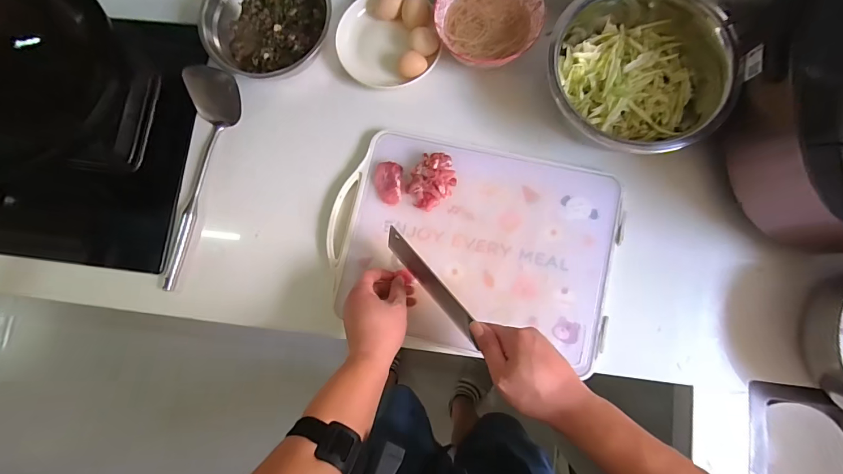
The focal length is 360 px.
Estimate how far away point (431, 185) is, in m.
0.55
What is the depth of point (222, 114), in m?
0.57
